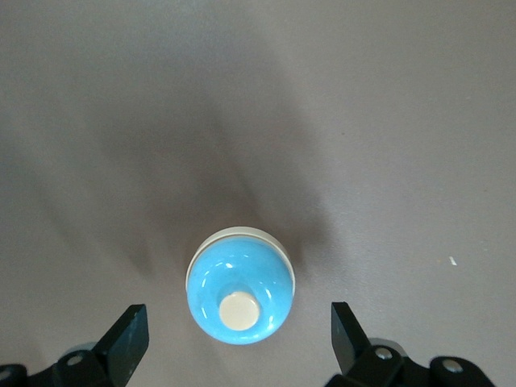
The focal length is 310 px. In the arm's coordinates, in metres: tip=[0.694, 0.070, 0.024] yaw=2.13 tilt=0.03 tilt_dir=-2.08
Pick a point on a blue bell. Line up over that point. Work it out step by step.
Blue bell: at (240, 285)
Spot straight below the gripper: (239, 308)
Gap right in the picture ≈ 0.002 m
Gap up in the picture ≈ 0.016 m
Picture right, in the arm's axes = (cos(yaw), sin(yaw)) = (cos(2.13), sin(2.13)) = (-0.531, 0.848)
Picture up, in the arm's axes = (-sin(yaw), cos(yaw)) = (-0.848, -0.531)
Move = gap right × picture right + gap up × picture up = 0.002 × (-0.531, 0.848) + 0.016 × (-0.848, -0.531) = (-0.015, -0.007) m
Target = tip + move = (0.694, 0.070) + (-0.015, -0.007) = (0.679, 0.063) m
Length of the move = √((-0.015)² + (-0.007)²) = 0.017 m
Already lined up (within 0.02 m)? 0.017 < 0.02, so yes
